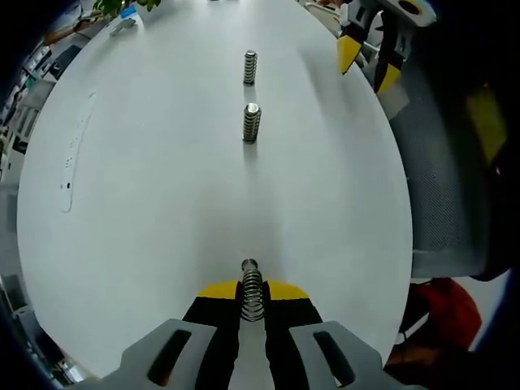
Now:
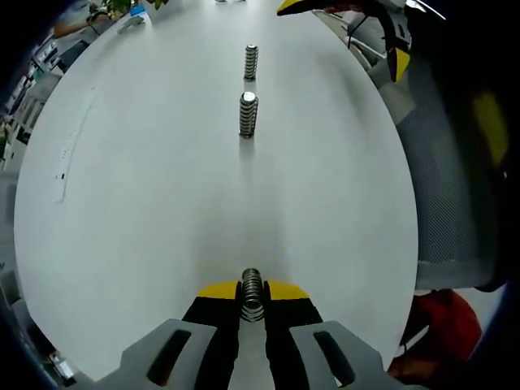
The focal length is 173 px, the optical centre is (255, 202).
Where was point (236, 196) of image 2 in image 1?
[242, 197]
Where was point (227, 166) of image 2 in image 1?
[233, 170]
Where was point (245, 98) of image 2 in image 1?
[249, 110]
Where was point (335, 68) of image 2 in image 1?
[331, 68]
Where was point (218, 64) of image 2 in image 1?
[217, 68]
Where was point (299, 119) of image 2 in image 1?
[297, 123]
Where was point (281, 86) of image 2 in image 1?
[279, 90]
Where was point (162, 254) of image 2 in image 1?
[175, 254]
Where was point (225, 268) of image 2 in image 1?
[235, 263]
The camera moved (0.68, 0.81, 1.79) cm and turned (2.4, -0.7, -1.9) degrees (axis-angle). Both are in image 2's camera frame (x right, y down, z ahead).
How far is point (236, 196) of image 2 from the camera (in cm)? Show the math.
In image 1: (242, 197)
Lens distortion: small
Corrected for the turn = (242, 197) rotated by (-2.4, 0.7, 1.9) degrees = (244, 204)
Parallax in x = 244 − 236 = 8 px, too small to triangulate
Depth ≈ 16.4 cm
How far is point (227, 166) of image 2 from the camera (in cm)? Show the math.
In image 1: (233, 170)
Lens distortion: small
Corrected for the turn = (233, 170) rotated by (-2.4, 0.7, 1.9) degrees = (236, 177)
Parallax in y = 177 − 166 = 11 px
Pixels from centre = 177 − 202 = -25 px
Depth = (focal length × move down − pixels from centre × move ahead) / parallax = (173 × 0.81 − (-25) × 1.79) / 11 = (140.13 − (-44.75)) / 11 = 184.88 / 11 = 16.8 cm
